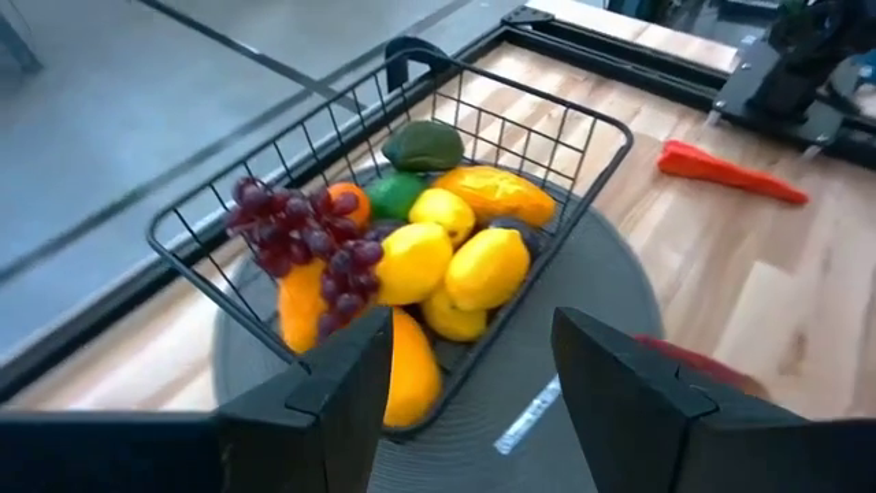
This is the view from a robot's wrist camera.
Quick one: lateral offset from the jaws to the white label at pixel <530, 415>, in centimeters? Just the number. Count left as positive.
-5.4
Give the depth of the white label at pixel <530, 415> relative to the camera. (in centimeters) Just the number.
31.8
Need the vertical delta between the gripper's pointing axis and the white label at pixel <530, 415> in gripper coordinates. (in centimeters) Just the number. Count down as positive.
+16.5
The grey disc within 69 centimeters of the fingers' ends? Write 1 for yes and 0 for no.
1
